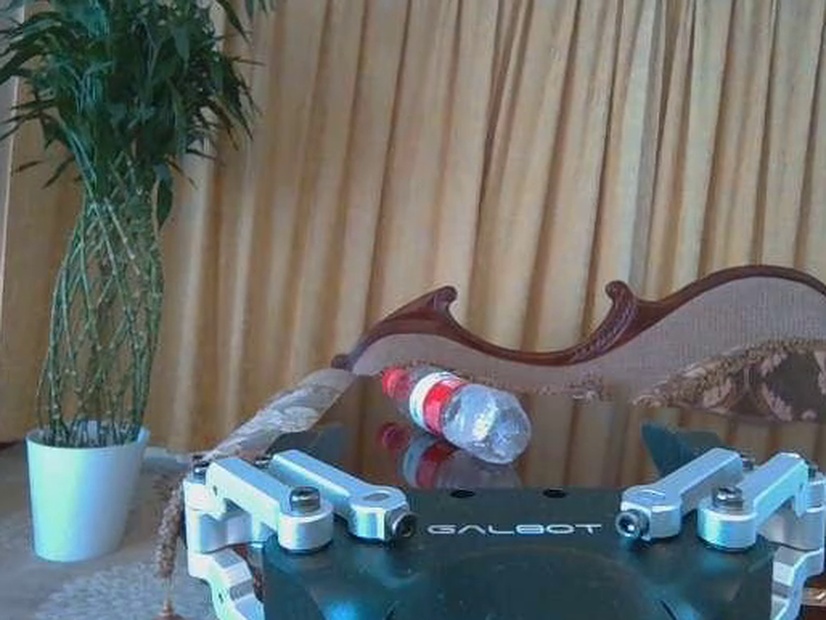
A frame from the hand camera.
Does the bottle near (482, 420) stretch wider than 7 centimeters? no
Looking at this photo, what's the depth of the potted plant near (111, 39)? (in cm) 172.7
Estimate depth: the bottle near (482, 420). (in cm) 56.7
